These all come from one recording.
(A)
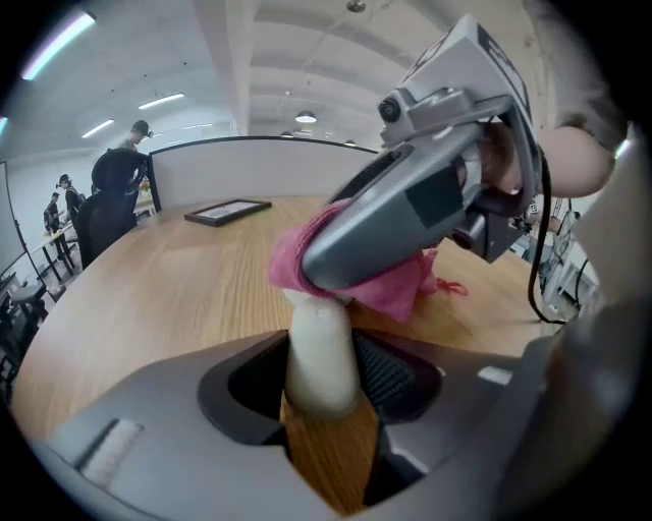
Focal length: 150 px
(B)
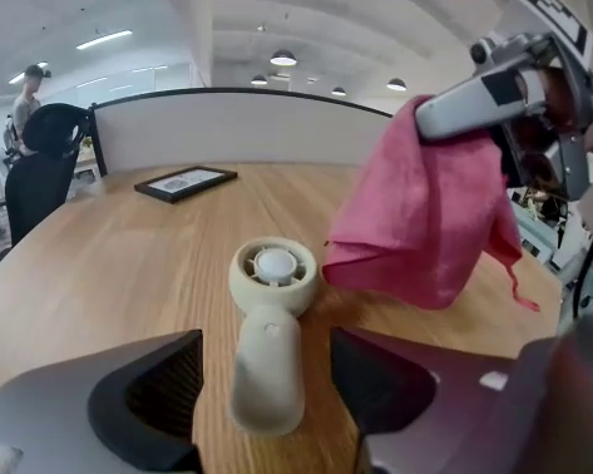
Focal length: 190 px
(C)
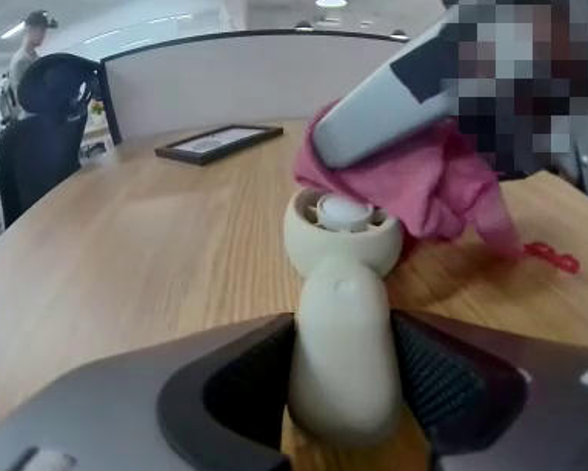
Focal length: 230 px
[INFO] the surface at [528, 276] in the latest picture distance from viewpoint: 11.5cm
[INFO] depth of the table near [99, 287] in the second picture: 13.3cm
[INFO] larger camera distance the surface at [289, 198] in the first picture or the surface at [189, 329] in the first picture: the surface at [289, 198] in the first picture
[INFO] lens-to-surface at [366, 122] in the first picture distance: 502.2cm
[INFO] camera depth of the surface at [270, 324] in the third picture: 9.7cm
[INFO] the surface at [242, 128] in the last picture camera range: 51.0cm
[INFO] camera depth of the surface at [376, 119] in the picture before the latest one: 71.5cm
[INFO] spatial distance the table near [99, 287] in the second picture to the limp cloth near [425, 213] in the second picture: 29.8cm
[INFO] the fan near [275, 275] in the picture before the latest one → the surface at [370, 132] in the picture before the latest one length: 83.4cm
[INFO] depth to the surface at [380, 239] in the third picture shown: 10.9cm
